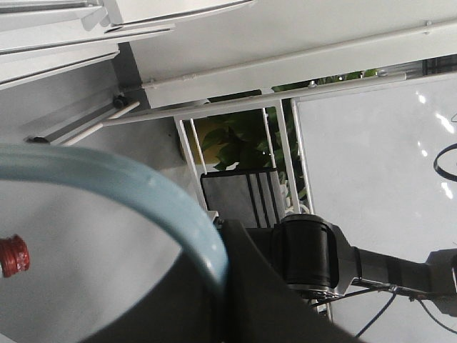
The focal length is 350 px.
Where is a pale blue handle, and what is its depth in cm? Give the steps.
Pixel: (110, 175)
Edges: (22, 145), (225, 254)
Size in pixels = √((225 − 22)² + (254 − 145)²) = 230 px
Actual size ≈ 5.2 cm
Depth = focal length × actual size / size in pixels = 350 × 5.2 / 230 = 7.9 cm
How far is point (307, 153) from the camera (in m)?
1.17
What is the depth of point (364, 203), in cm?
117.6
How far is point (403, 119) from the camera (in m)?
1.03
